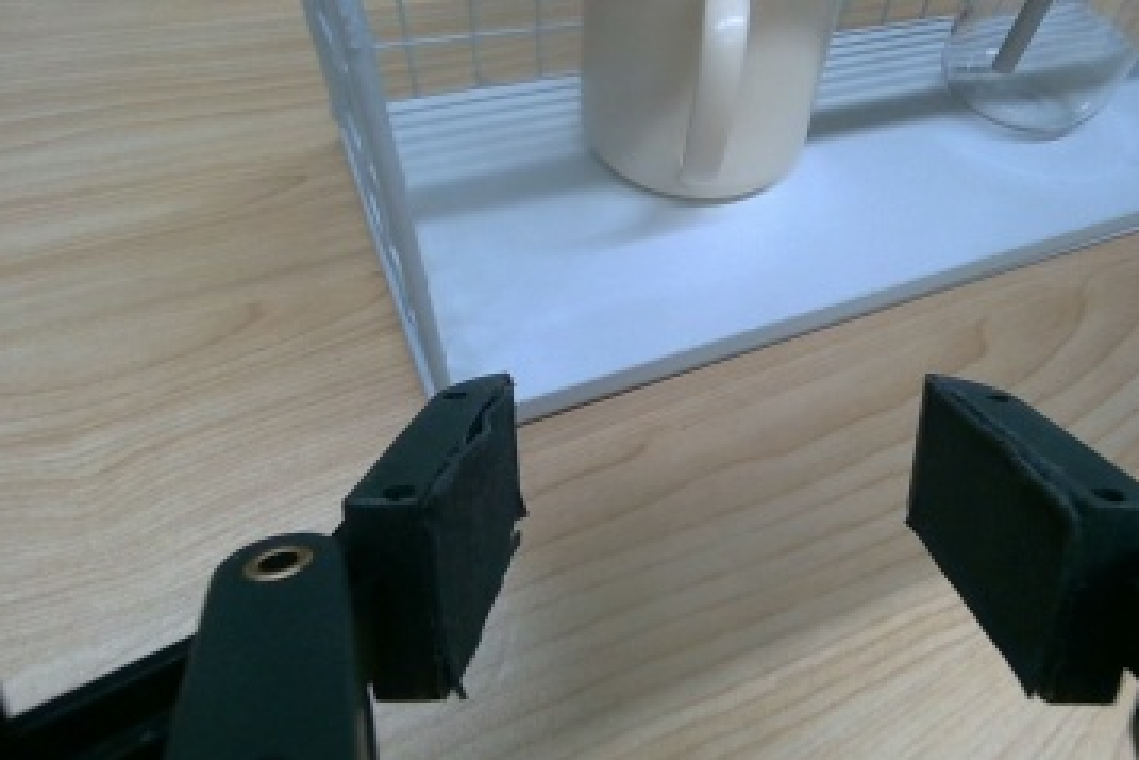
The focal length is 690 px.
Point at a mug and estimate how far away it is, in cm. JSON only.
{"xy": [716, 122], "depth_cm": 18.3}
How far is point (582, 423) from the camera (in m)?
0.21
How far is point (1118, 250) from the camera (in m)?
0.28
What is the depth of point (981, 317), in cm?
24.8
